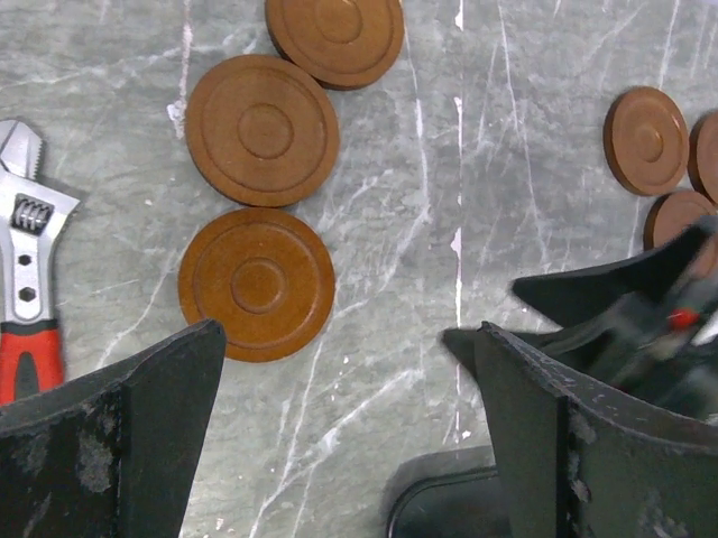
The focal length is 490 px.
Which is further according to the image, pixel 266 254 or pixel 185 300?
pixel 266 254

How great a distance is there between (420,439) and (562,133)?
311 mm

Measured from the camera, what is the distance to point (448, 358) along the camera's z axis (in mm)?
407

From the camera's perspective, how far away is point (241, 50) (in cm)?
35.4

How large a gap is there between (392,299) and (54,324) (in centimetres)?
23.4

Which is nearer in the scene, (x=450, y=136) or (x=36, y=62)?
(x=36, y=62)

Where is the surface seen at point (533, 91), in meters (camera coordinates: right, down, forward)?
(0.162, -0.165, 0.446)

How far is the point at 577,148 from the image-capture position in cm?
46.2

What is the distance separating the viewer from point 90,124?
1.046ft

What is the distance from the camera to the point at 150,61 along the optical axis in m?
0.333

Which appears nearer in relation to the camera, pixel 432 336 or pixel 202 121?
pixel 202 121

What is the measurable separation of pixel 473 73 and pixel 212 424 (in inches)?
14.06

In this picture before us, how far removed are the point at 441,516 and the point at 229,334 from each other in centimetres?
23.2

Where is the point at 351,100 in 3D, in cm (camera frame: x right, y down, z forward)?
(-0.6, -13.3, 38.3)

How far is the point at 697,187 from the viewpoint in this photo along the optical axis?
516 millimetres

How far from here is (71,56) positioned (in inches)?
12.46

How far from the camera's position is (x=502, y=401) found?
0.121m

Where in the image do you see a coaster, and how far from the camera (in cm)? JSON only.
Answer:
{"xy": [256, 281], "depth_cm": 34.6}
